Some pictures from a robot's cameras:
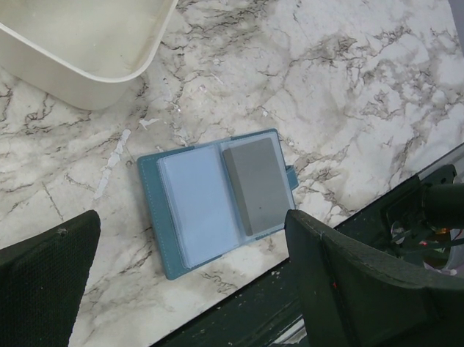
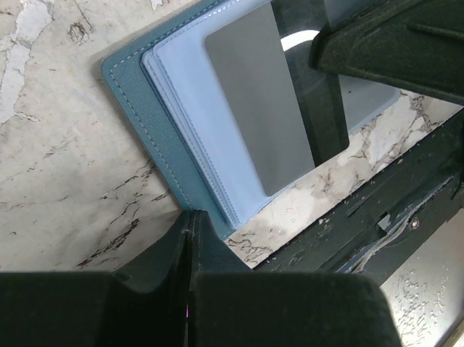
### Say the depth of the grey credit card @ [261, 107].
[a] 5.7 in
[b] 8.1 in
[a] 5.7 in

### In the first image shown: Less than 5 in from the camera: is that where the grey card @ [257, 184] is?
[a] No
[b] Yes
[a] No

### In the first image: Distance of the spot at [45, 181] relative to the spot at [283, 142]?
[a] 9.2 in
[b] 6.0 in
[a] 9.2 in

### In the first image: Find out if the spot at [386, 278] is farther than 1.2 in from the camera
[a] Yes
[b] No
[a] Yes

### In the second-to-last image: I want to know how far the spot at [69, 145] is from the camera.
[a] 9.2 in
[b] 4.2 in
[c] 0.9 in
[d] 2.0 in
[a] 9.2 in

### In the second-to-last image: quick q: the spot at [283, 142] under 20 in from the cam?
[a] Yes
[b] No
[a] Yes

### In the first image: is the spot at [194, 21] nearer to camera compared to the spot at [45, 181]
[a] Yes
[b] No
[b] No

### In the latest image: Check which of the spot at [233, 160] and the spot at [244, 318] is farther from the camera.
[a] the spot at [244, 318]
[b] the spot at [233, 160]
[b] the spot at [233, 160]

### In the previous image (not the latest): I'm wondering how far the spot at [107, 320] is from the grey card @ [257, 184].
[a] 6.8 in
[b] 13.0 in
[a] 6.8 in

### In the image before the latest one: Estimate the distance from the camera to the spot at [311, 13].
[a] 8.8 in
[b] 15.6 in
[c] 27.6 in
[b] 15.6 in

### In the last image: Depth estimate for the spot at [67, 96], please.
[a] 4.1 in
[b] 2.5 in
[a] 4.1 in

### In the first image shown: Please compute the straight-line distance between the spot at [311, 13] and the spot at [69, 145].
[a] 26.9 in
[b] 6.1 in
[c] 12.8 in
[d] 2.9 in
[c] 12.8 in

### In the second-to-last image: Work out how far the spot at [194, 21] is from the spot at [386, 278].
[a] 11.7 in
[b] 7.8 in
[a] 11.7 in

